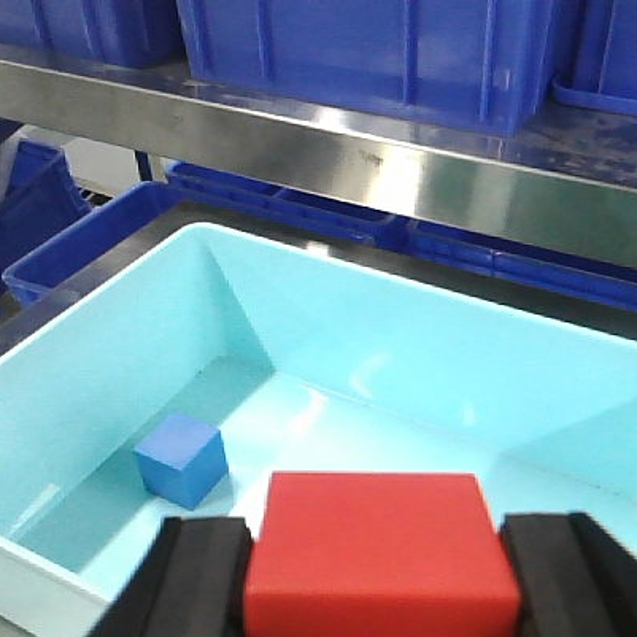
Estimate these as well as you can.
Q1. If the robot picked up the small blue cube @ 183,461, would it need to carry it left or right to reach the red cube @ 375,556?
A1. Right

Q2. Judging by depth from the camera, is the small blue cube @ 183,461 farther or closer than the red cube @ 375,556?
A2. Farther

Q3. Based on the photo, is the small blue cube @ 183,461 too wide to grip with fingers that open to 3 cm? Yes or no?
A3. Yes

